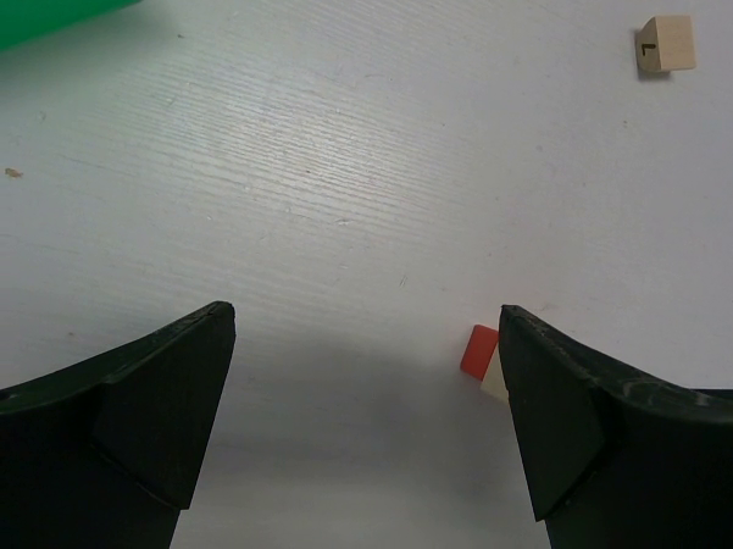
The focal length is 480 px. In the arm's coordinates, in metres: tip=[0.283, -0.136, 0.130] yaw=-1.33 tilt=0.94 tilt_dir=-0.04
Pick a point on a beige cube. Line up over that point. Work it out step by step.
Beige cube: at (665, 42)
Going straight down, the gripper lands at: (297, 291)
Error right in the picture ≈ 0.230 m
Error up in the picture ≈ 0.157 m
Picture right, in the arm's axes = (cos(yaw), sin(yaw)) = (cos(-1.33), sin(-1.33)) = (0.238, -0.971)
Picture up, in the arm's axes = (-sin(yaw), cos(yaw)) = (0.971, 0.238)
Move = error right · picture right + error up · picture up = 0.230 · (0.238, -0.971) + 0.157 · (0.971, 0.238) = (0.207, -0.186) m
Target = tip + move = (0.283, -0.136) + (0.207, -0.186) = (0.490, -0.322) m
Distance to move = √(0.207² + (-0.186)²) = 0.278 m
Lined up before moving (within 0.02 m)? 0.278 ≥ 0.02, so no
